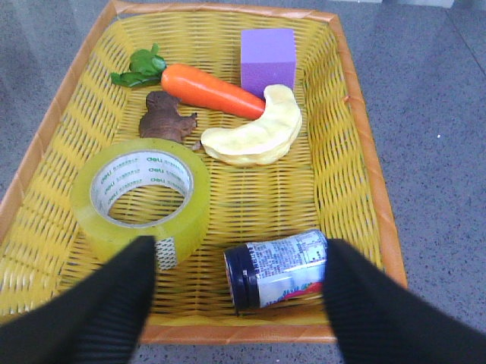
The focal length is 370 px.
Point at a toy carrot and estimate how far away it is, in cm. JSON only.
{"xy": [209, 89], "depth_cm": 40.6}
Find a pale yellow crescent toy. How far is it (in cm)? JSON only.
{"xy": [258, 131], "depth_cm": 36.5}
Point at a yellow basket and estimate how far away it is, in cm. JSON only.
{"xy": [357, 159], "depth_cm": 32.8}
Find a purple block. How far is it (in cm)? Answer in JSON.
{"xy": [267, 57], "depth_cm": 39.6}
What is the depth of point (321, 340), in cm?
22.3
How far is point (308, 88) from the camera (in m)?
0.45
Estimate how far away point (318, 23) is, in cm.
45.6
